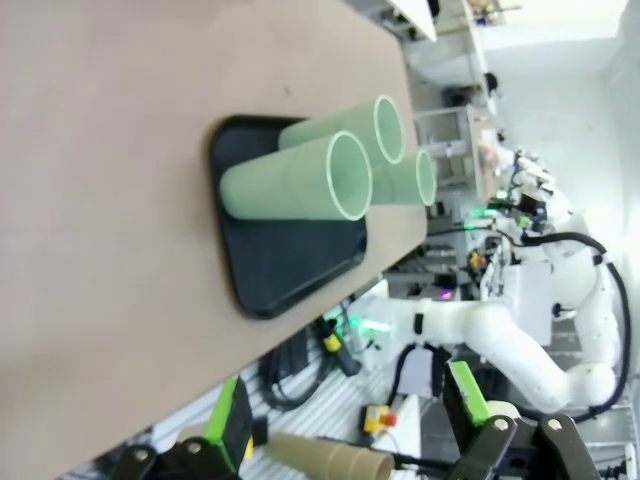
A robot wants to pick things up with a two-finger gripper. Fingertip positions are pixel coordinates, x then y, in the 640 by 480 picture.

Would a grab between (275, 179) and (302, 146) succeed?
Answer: No

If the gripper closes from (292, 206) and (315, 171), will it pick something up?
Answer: Yes

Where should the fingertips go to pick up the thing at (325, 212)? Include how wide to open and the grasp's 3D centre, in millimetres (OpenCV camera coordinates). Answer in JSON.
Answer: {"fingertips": [[296, 141], [321, 230]], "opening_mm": 90, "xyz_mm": [-10, -56, 342]}

